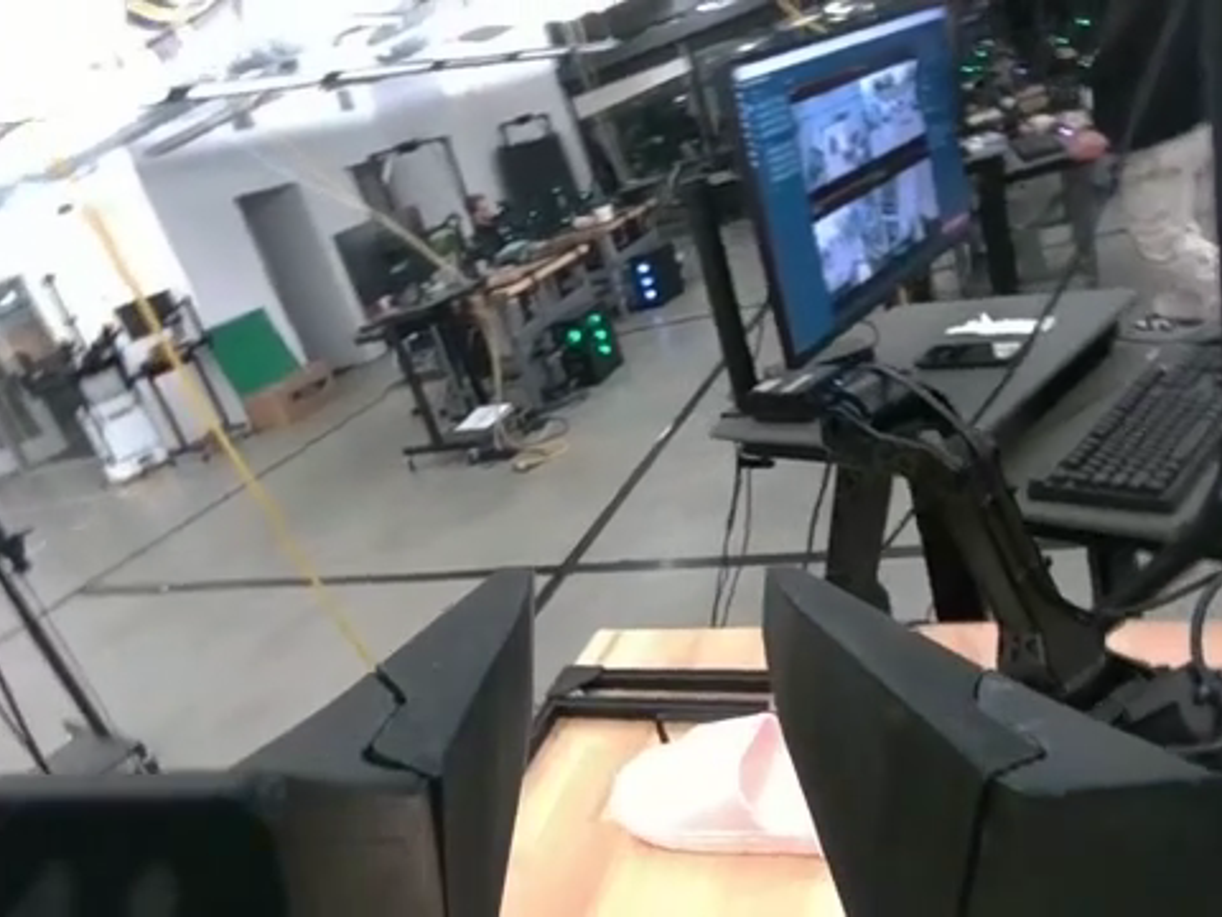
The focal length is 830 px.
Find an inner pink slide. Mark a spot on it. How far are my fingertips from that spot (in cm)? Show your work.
Where the fingertips would meet: at (658, 610), depth: about 11.0 cm
Inner pink slide: at (709, 790), depth: about 58.8 cm
Ahead = object depth - fingertip depth = 58.8 - 11.0 = 47.8 cm
Right of the fingertips: about 8.1 cm
Down from the fingertips: about 21.4 cm
Straight-line distance = sqrt(ahead^2 + right^2 + down^2) = sqrt(47.8^2 + 8.1^2 + 21.4^2) = 53.0 cm
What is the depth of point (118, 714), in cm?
331.2
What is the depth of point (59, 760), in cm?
282.9
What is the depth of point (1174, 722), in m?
0.53
